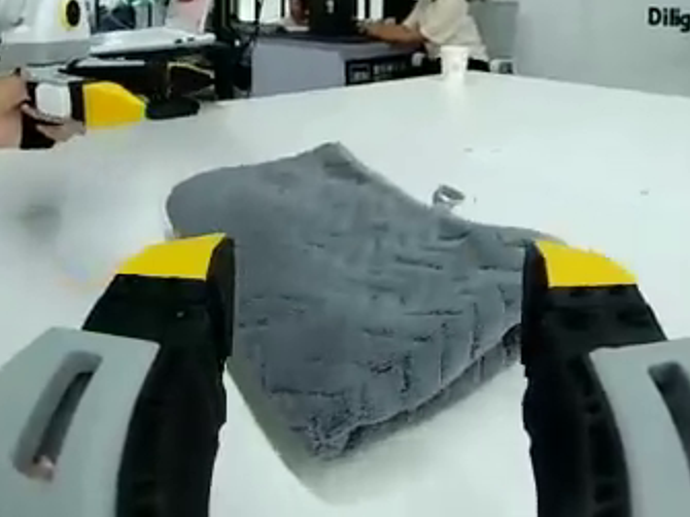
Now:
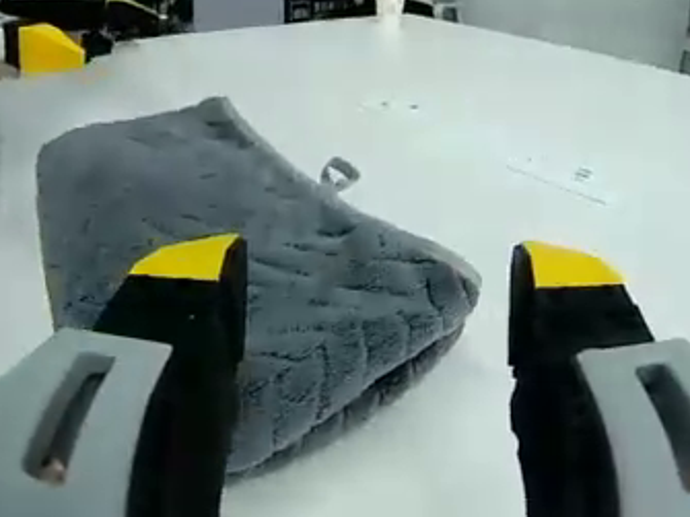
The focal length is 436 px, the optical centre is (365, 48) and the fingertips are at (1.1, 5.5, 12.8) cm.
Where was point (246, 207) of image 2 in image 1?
[376, 226]
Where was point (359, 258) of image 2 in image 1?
[484, 253]
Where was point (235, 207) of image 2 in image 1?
[367, 227]
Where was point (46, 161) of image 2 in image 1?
[176, 202]
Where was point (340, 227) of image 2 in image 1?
[458, 233]
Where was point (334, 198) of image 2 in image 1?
[449, 214]
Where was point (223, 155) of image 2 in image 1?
[345, 189]
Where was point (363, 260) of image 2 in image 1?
[484, 252]
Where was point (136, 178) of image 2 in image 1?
[271, 211]
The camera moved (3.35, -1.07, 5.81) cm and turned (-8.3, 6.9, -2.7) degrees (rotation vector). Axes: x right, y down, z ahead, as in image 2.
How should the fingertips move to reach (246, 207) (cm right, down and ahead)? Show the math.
Match in image 1: (376, 226)
Lens distortion: too large to triangulate
Estimated depth ≈ 21.2 cm
Right of the camera ≈ -6.2 cm
Down from the camera ≈ 8.3 cm
From the fingertips = (right, down, depth) − fingertips = (-6.2, 8.3, 21.2) − (1.1, 5.5, 12.8) = (-7.3, 2.8, 8.4) cm
Between the fingers? no
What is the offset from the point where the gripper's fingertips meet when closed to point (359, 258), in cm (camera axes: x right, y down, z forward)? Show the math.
Match in image 1: (484, 253)
Lens distortion: too large to triangulate
Estimated depth ≈ 16.9 cm
Right of the camera ≈ -0.2 cm
Down from the camera ≈ 8.9 cm
From the fingertips = (right, down, depth) − fingertips = (-0.2, 8.9, 16.9) − (1.1, 5.5, 12.8) = (-1.3, 3.4, 4.1) cm
Between the fingers? no
